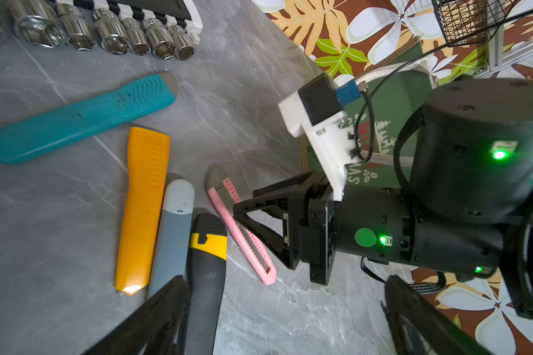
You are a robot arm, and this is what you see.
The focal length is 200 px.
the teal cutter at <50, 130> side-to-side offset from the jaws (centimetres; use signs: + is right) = -18
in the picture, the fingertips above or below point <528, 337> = above
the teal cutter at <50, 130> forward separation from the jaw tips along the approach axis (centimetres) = 9
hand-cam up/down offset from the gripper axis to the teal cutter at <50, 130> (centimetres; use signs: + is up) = 5
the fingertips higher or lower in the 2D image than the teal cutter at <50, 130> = lower
